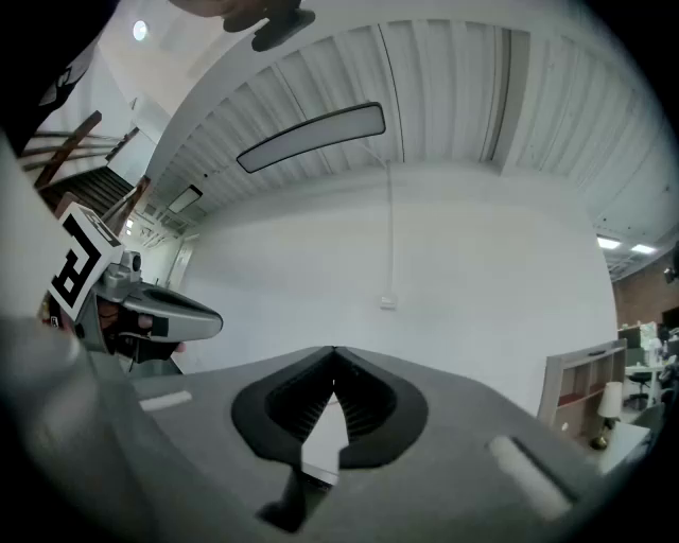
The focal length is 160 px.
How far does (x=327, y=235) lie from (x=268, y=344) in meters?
0.901

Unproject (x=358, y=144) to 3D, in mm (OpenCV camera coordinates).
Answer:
(181, -1034, 1144)

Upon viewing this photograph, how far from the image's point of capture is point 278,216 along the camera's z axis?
58.70 inches

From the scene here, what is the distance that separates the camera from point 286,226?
1.389 m

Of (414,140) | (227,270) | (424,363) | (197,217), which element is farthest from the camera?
(197,217)

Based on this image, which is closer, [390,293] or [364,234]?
[390,293]

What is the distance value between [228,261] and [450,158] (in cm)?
237.5

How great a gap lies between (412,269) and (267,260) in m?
1.127

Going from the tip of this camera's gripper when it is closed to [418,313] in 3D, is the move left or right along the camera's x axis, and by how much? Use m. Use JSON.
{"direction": "right", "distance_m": 0.446}

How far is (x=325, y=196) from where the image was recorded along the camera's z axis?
1359 millimetres

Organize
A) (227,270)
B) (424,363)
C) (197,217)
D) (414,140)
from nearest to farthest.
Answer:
(424,363) → (414,140) → (227,270) → (197,217)

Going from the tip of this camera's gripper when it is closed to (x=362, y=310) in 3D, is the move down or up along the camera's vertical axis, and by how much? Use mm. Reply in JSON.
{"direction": "down", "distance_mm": 194}

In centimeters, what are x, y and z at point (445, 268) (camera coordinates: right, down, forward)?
(61.8, 0.7, 81.0)

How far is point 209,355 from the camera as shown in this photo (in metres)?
1.197

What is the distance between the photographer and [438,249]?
85.9 cm

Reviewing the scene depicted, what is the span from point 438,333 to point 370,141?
146.0 centimetres

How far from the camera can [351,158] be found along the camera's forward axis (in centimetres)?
129.3

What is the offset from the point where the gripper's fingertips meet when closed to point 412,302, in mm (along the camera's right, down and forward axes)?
(420, 140, 710)

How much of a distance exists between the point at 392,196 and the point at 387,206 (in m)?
0.099

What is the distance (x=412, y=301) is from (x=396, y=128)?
4.126 feet

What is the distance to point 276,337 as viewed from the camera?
102.7 centimetres

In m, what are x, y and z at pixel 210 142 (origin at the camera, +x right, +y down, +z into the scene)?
(-1.281, -1.274, 1.115)

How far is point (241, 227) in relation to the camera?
168.8 cm

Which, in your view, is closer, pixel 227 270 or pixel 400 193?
pixel 400 193

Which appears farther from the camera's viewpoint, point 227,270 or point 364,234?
point 227,270

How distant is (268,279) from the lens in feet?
4.063

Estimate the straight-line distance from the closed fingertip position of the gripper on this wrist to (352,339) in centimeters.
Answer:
83.6
